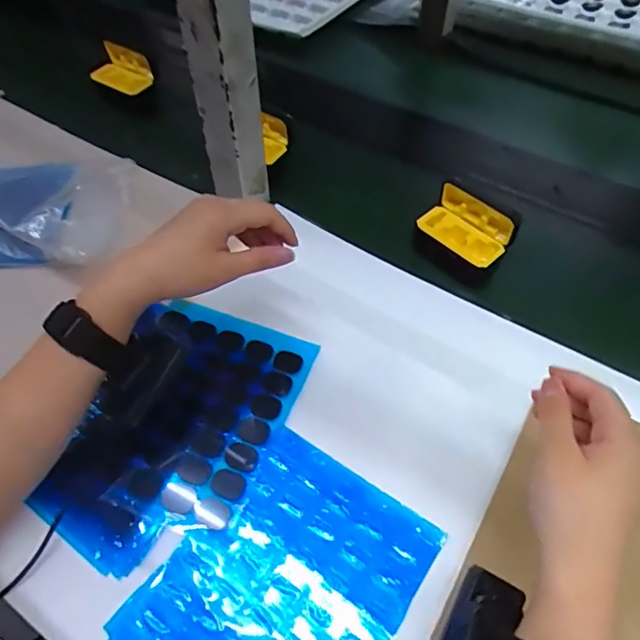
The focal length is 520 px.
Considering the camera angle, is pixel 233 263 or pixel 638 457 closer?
pixel 638 457

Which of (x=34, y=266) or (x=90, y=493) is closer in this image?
(x=90, y=493)

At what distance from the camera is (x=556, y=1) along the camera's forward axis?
0.73 metres

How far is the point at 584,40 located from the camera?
709 mm

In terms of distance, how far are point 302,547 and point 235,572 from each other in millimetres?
49

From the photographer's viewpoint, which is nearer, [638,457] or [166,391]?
[638,457]

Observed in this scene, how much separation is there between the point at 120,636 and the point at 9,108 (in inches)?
27.15

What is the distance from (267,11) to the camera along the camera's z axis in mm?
830

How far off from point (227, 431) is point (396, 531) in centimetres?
14.7

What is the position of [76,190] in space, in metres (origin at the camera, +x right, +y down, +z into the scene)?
(-0.256, -0.136, 0.539)

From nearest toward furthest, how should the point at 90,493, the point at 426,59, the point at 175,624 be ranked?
1. the point at 175,624
2. the point at 90,493
3. the point at 426,59

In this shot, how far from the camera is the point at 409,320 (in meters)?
0.47

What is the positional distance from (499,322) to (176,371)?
290mm

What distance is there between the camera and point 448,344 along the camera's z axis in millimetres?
456

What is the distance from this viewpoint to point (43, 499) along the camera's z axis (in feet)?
1.22

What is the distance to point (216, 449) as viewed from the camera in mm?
397

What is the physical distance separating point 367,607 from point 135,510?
176 millimetres

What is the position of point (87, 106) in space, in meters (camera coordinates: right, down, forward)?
(-0.354, -0.326, 0.782)

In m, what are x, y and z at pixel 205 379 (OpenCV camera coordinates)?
(-0.096, 0.050, 0.432)

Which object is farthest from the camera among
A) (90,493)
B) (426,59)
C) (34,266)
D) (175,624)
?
(426,59)

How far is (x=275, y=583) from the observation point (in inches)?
13.84

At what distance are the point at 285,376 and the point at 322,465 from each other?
0.271 feet

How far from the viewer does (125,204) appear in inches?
23.48
